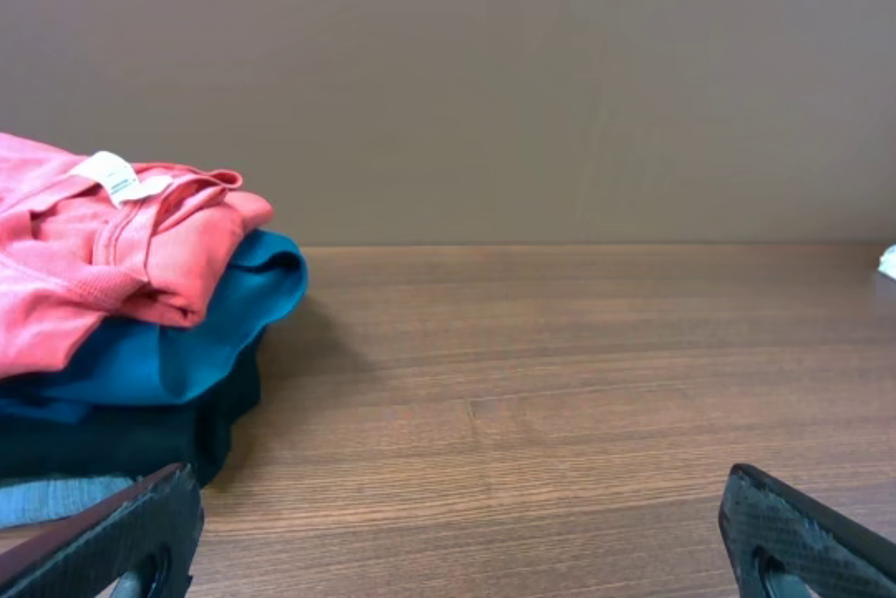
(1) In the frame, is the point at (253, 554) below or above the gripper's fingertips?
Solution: Below.
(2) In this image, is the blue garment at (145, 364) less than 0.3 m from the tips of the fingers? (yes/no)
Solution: Yes.
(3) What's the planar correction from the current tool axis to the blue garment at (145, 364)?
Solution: Left 0.157 m, down 0.072 m.
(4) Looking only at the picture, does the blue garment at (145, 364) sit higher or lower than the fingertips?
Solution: Higher.
